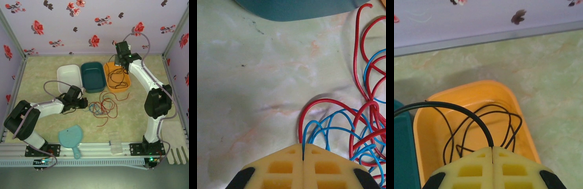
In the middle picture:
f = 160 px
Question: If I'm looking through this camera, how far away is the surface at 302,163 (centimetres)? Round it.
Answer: 7 centimetres

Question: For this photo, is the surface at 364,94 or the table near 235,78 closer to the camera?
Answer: The table near 235,78

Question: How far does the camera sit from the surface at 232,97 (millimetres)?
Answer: 111 millimetres

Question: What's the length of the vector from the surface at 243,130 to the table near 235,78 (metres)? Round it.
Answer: 0.04 metres

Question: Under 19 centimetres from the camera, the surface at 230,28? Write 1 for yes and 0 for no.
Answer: 1

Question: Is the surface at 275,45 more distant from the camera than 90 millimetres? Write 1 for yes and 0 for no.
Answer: 1

